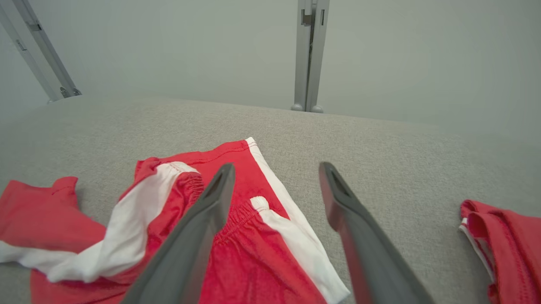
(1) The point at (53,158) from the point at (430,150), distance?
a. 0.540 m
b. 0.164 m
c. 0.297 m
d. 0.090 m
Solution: a
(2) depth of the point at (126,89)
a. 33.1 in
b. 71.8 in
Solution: a
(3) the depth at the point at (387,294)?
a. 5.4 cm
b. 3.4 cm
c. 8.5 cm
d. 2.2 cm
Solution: a
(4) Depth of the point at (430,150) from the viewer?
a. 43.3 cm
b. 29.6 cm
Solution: b
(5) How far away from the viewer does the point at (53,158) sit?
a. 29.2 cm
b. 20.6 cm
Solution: a
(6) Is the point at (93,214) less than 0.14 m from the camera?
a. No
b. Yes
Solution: a
